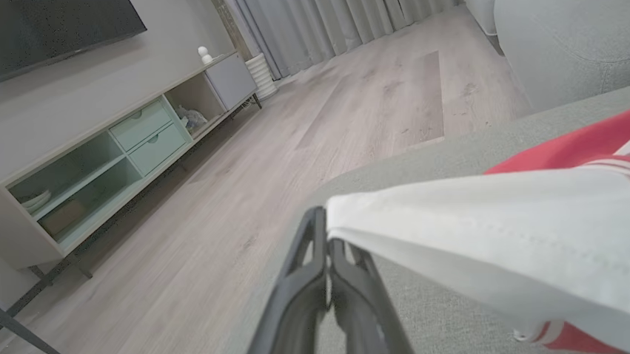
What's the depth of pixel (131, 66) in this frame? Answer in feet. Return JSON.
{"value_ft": 7.8}
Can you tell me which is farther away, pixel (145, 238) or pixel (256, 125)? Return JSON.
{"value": "pixel (256, 125)"}
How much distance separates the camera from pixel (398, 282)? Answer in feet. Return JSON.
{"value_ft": 0.8}
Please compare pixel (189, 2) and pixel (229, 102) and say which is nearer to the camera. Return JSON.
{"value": "pixel (229, 102)"}
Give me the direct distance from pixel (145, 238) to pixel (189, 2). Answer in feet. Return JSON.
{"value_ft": 7.4}
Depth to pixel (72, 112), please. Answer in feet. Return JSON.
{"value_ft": 6.3}
